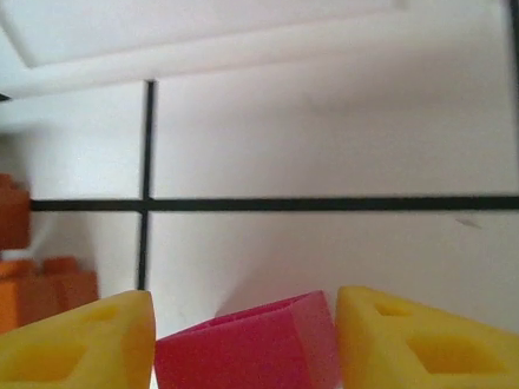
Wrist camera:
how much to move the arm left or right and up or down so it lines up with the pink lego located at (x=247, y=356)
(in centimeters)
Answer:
0.1 centimeters right / 0.3 centimeters down
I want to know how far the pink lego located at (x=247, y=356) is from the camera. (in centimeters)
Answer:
8.8 centimeters
